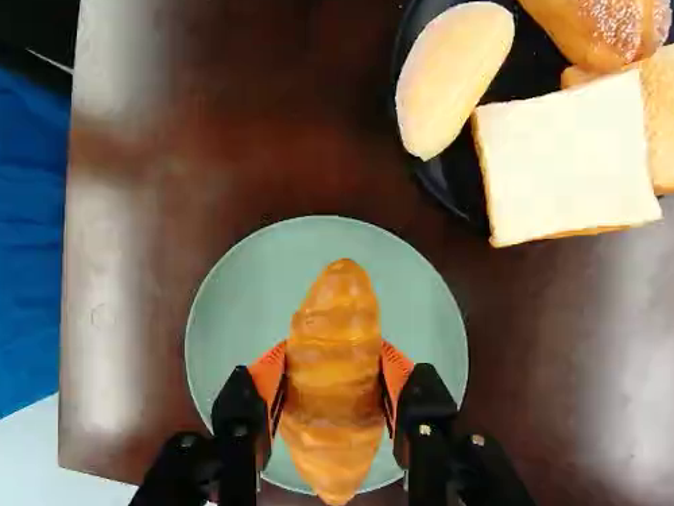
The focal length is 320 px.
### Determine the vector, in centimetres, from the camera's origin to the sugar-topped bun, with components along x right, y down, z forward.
(16.9, -19.1, 20.8)

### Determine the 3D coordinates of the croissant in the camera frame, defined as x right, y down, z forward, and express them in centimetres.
(0.4, 1.1, 16.3)

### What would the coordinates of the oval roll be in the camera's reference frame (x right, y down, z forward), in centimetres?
(8.8, -15.2, 22.2)

